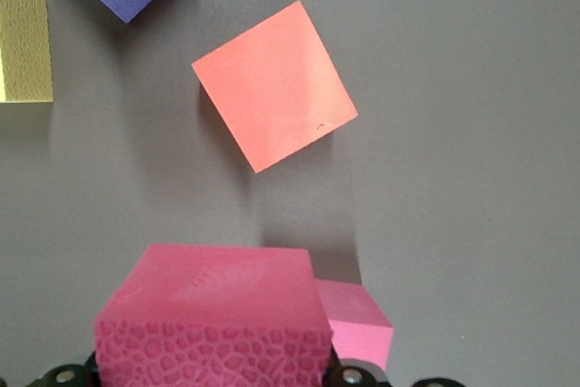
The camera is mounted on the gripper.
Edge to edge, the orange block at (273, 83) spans 0.06 meters.
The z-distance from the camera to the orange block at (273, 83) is 0.22 meters.
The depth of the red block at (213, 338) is 0.11 meters.
